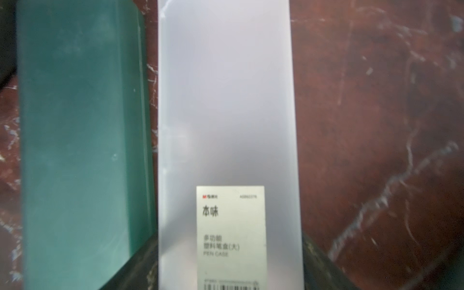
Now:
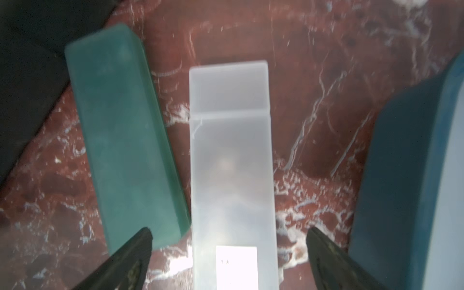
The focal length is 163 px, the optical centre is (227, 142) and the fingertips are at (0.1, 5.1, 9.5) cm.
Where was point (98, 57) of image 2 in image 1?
[63, 27]
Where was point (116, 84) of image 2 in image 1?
[82, 77]
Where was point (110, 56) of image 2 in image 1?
[81, 30]
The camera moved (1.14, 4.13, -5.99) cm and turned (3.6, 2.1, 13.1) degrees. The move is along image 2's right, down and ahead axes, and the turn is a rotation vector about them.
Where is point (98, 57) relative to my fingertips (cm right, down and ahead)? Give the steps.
Match in image 1: (63, 27)
Lens distortion: small
Corrected for the turn = (63, 27) rotated by (-3.6, -2.1, -13.1) degrees = (35, 78)
Parallax in x = 35 − 98 = -63 px
Pixels from centre = 35 − 227 = -192 px
Depth = (focal length × move right − pixels from centre × move ahead) / parallax = (163 × 1.14 − (-192) × (-5.99)) / (-63) = (185.82 − 1150.08) / (-63) = -964.26 / (-63) = 15.3 cm
Right of the camera ≈ -12.2 cm
Down from the camera ≈ -7.5 cm
Offset = (right, down, depth) − fingertips = (-12.2, -7.5, 15.3) − (0.1, 5.1, 9.5) = (-12.3, -12.6, 5.8) cm
Between the fingers? no
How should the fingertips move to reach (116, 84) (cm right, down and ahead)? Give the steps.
Match in image 1: (82, 77)
Lens distortion: small
Corrected for the turn = (82, 77) rotated by (-3.6, -2.1, -13.1) degrees = (63, 122)
Parallax in x = 63 − 116 = -53 px
Pixels from centre = 63 − 227 = -164 px
Depth = (focal length × move right − pixels from centre × move ahead) / parallax = (163 × 1.14 − (-164) × (-5.99)) / (-53) = (185.82 − 982.36) / (-53) = -796.54 / (-53) = 15.0 cm
Right of the camera ≈ -10.2 cm
Down from the camera ≈ -5.0 cm
Offset = (right, down, depth) − fingertips = (-10.2, -5.0, 15.0) − (0.1, 5.1, 9.5) = (-10.3, -10.1, 5.5) cm
Between the fingers? no
